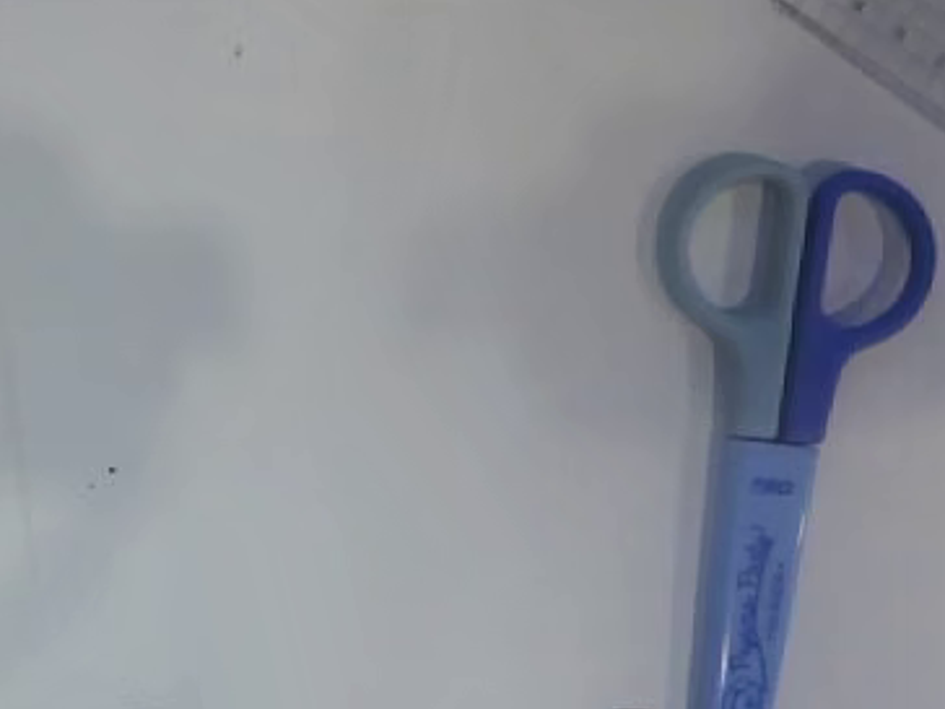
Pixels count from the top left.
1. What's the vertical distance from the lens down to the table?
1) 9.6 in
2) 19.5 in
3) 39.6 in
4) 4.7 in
1
